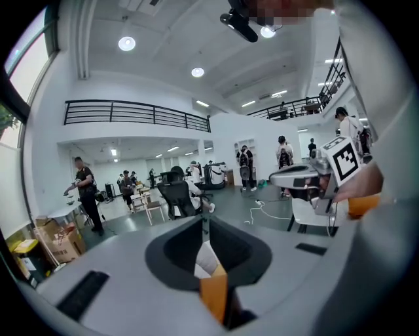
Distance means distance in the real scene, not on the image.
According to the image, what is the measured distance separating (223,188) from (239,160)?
1.44 m

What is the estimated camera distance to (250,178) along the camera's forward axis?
319.7 centimetres

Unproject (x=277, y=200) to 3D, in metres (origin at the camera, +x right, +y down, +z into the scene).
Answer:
(1.702, 0.827, 2.083)

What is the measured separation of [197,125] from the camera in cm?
492.9

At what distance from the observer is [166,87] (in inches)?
136.05

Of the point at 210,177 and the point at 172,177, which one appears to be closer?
the point at 172,177

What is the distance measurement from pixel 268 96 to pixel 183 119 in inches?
272.56

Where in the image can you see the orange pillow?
(214,294)

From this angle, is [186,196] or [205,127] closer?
[186,196]

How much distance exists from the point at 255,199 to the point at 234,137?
2934 millimetres

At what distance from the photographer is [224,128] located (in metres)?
4.63

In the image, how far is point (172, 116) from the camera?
373.8cm

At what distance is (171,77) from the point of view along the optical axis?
133.82 inches

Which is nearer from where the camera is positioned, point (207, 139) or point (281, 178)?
point (281, 178)

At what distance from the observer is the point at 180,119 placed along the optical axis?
13.069 ft

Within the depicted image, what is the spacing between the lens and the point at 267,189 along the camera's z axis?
9.525ft

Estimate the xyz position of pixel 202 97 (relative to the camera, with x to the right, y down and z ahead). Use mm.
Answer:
(-360, -3897, 4851)

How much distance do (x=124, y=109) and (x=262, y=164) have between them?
5398 millimetres
